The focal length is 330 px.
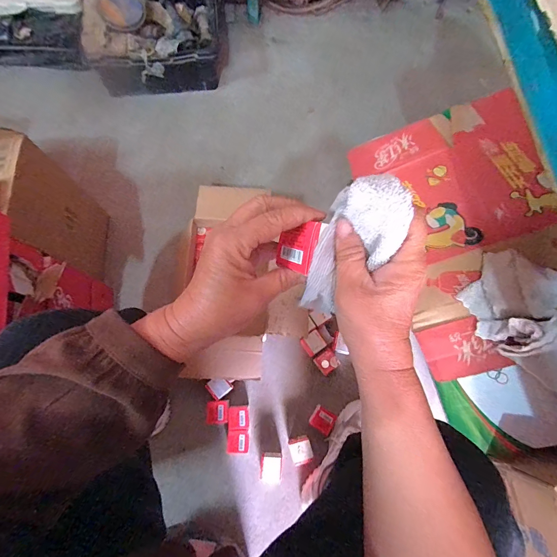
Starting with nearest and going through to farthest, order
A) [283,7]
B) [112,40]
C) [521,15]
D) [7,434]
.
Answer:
[7,434], [521,15], [112,40], [283,7]

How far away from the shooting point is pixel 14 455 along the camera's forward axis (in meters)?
0.221

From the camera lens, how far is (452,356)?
0.516 m

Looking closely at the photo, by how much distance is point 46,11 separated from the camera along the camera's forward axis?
836 millimetres

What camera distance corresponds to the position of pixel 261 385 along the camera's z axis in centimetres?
72.9

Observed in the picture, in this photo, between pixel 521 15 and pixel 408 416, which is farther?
pixel 521 15

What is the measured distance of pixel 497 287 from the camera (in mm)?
491

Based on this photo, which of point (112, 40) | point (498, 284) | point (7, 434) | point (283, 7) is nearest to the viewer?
point (7, 434)

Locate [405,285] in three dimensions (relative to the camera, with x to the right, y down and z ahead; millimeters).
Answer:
(87, 5, 224)

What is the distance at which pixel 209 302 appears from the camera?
9.37 inches

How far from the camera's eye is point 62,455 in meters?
0.250

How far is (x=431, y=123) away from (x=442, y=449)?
60.4cm

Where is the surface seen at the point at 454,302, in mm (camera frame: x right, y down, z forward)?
(284, 39, 529)

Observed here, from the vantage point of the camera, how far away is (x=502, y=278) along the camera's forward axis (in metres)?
0.490

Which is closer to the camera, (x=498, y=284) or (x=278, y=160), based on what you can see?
(x=498, y=284)

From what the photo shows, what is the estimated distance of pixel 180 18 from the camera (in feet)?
2.965

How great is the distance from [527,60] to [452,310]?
338 millimetres

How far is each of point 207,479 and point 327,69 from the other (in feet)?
3.781

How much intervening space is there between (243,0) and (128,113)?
19.71 inches

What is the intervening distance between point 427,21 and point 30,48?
1201 mm

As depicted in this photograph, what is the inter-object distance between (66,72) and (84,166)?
0.324 m

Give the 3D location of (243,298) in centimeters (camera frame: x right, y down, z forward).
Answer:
(-2.6, 1.4, 24.1)

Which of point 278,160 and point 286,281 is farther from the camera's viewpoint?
point 278,160
